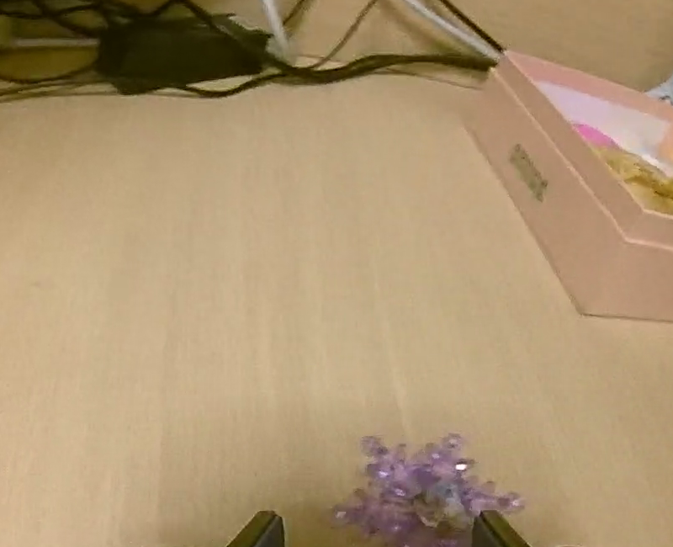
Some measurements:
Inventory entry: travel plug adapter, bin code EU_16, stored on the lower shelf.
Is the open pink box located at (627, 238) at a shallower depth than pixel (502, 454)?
no

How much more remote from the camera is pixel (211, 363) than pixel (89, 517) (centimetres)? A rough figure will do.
6 centimetres

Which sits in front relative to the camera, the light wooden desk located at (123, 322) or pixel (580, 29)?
the light wooden desk located at (123, 322)

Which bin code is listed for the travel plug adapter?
The bin code listed for the travel plug adapter is EU_16.

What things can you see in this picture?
Wooden surface, pink box, dark cables, purple beaded ornament, gripper tips

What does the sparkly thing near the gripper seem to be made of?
It seems to be made of shiny, translucent purple beads.

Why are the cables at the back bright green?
They aren't green; they're mostly black, with some white.

